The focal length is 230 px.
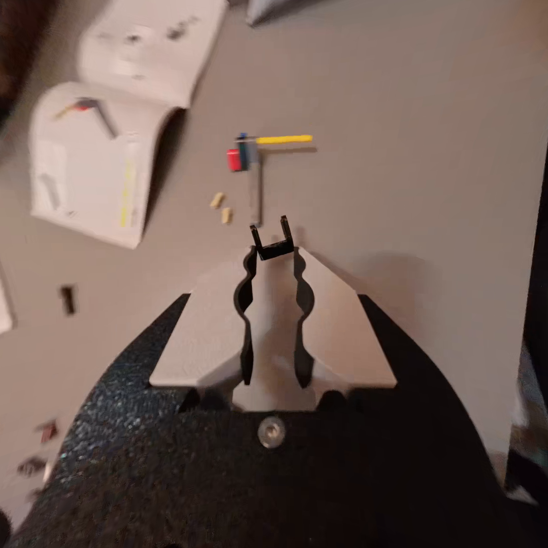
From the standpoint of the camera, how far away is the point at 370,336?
7.7 centimetres

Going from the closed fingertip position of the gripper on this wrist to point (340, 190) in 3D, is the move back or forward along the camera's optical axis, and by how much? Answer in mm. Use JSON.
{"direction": "forward", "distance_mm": 28}

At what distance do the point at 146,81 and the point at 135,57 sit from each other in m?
0.024

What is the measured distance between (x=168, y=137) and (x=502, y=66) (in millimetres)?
273

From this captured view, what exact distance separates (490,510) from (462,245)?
0.565 feet

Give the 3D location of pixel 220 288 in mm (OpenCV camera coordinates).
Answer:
(-23, 6, 99)

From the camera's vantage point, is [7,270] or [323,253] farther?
[7,270]

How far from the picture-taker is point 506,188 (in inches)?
6.67

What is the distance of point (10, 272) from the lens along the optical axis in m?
0.198

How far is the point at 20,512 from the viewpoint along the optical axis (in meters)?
0.178

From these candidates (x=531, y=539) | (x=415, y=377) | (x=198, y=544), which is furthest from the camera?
(x=531, y=539)

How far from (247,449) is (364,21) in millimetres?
299

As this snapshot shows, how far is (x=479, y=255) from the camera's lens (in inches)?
6.56

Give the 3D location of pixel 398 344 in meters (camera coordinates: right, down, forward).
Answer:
(0.040, 0.023, 0.075)

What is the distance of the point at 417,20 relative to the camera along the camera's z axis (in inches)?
7.43

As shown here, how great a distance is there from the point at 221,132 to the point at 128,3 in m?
0.160

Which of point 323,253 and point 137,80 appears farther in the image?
point 137,80

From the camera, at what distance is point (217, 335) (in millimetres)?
78

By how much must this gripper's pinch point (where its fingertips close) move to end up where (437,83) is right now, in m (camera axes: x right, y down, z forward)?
(0.129, -0.137, 0.030)

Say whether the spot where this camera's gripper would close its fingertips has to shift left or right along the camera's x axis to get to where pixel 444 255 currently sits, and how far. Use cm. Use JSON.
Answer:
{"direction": "right", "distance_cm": 12.5}

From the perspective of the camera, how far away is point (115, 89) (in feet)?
0.662

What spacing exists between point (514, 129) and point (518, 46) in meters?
0.069

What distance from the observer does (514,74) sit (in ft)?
0.582

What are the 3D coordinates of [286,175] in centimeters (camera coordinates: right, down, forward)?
(1.1, -8.0, 18.6)

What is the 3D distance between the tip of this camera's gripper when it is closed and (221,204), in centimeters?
7.0

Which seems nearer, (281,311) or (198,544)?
(198,544)

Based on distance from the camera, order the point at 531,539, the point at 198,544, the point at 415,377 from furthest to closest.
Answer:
the point at 531,539, the point at 415,377, the point at 198,544
